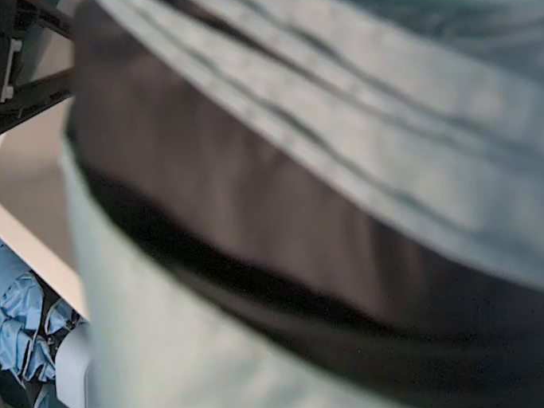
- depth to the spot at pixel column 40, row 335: 39.7 centimetres
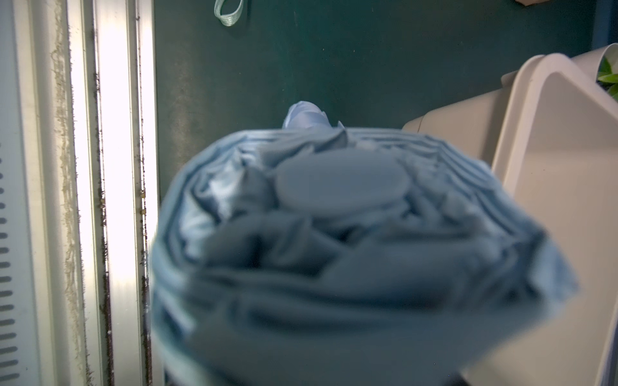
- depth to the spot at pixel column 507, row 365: 26.3 centimetres
